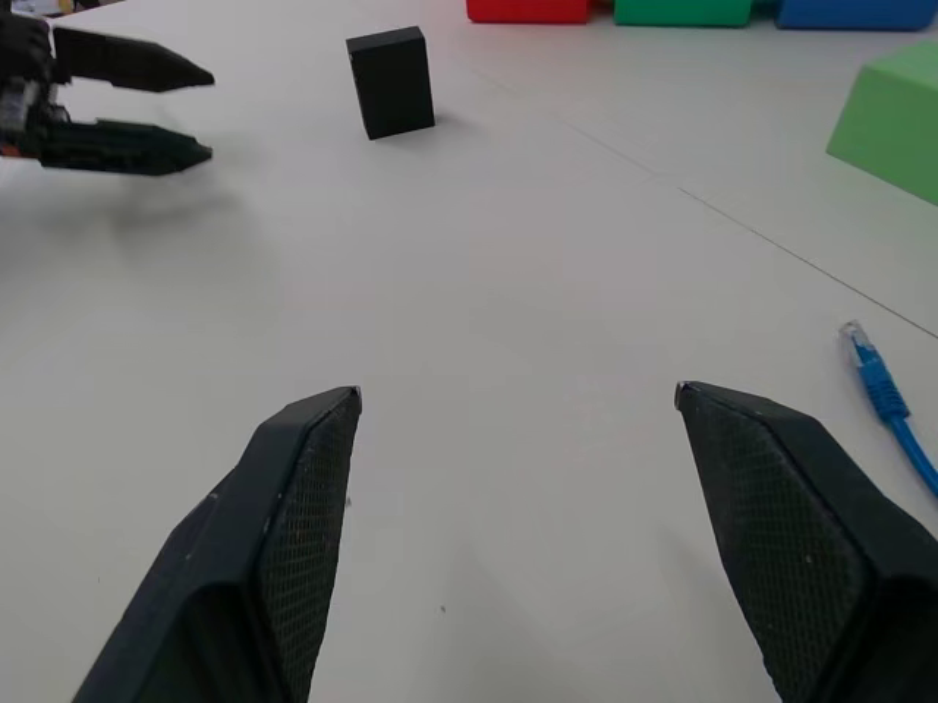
1. What's the z-distance of the small matte black box from the camera?
32.9 centimeters
2. how wide would u say the small matte black box is
4.3 centimeters
